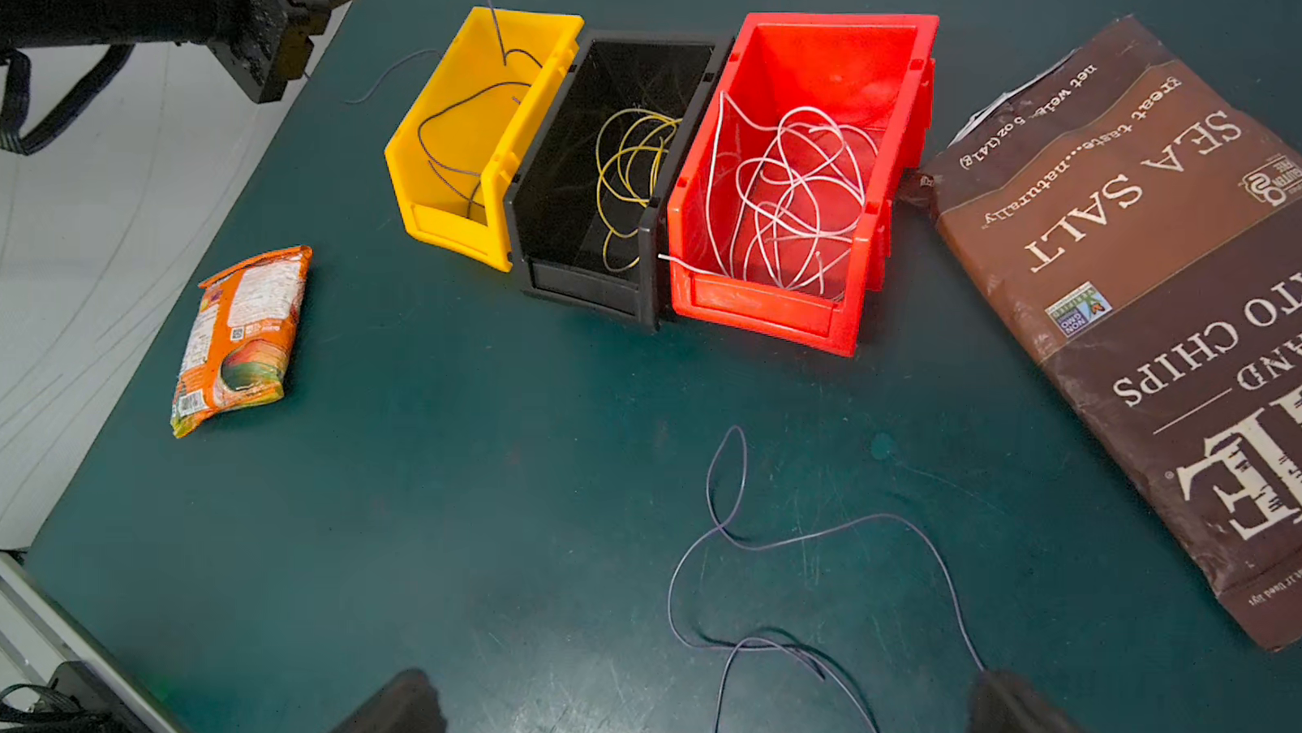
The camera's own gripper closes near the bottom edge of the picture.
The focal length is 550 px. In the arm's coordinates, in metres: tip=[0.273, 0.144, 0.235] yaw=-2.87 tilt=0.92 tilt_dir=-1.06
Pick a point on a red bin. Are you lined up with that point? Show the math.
Red bin: pixel (759, 306)
Going straight down, the gripper lands at: (823, 672)
Offset right in the image ≈ -0.018 m
Offset up in the image ≈ 0.192 m
Image right, in the arm's axes = (cos(yaw), sin(yaw)) = (cos(-2.87), sin(-2.87)) = (-0.963, -0.268)
Image up, in the arm's axes = (-sin(yaw), cos(yaw)) = (0.268, -0.963)
Move = offset right * image right + offset up * image up = -0.018 * (-0.963, -0.268) + 0.192 * (0.268, -0.963) = (0.069, -0.180) m
Goal = tip + move = (0.273, 0.144) + (0.069, -0.180) = (0.342, -0.036) m
Distance to move = sqrt(0.069^2 + (-0.180)^2) = 0.193 m
Lined up (within 0.02 m)? 0.193 >= 0.02, so no
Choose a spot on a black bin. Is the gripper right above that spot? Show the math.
Black bin: pixel (591, 291)
Going straight down, the gripper lands at: (823, 672)
Offset right in the image ≈ -0.135 m
Offset up in the image ≈ 0.223 m
Image right, in the arm's axes = (cos(yaw), sin(yaw)) = (cos(-2.87), sin(-2.87)) = (-0.963, -0.268)
Image up, in the arm's axes = (-sin(yaw), cos(yaw)) = (0.268, -0.963)
Move = offset right * image right + offset up * image up = -0.135 * (-0.963, -0.268) + 0.223 * (0.268, -0.963) = (0.190, -0.179) m
Goal = tip + move = (0.273, 0.144) + (0.190, -0.179) = (0.463, -0.035) m
Distance to move = sqrt(0.190^2 + (-0.179)^2) = 0.261 m
Lined up (within 0.02 m)? 0.261 >= 0.02, so no
